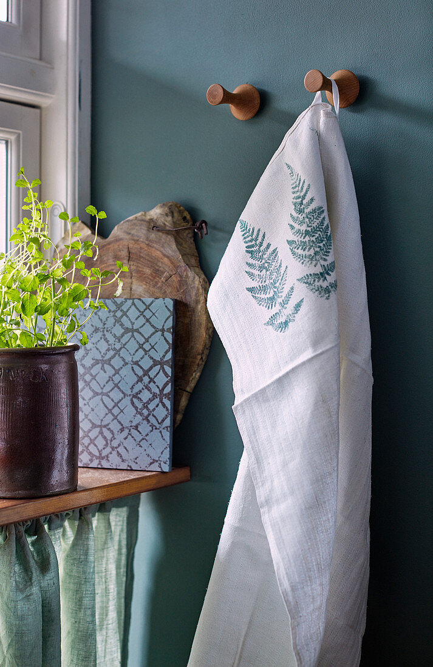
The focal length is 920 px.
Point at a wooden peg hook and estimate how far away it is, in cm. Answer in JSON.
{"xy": [340, 81], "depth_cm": 106.7}
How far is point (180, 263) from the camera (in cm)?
120.8
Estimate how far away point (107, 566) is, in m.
1.24
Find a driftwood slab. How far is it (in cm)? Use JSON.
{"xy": [161, 279], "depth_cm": 123.0}
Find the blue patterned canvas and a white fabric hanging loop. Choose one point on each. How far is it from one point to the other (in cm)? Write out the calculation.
Blue patterned canvas: at (127, 385), depth ≈ 121.5 cm
White fabric hanging loop: at (334, 96), depth ≈ 103.3 cm
Gap in the image plane ≈ 41.8 cm
Depth gap = 121.5 - 103.3 = 18.2 cm
Total distance = √(gap in the image plane² + depth gap²) = √(41.8² + 18.2²) = 45.6 cm
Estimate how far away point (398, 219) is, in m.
1.06
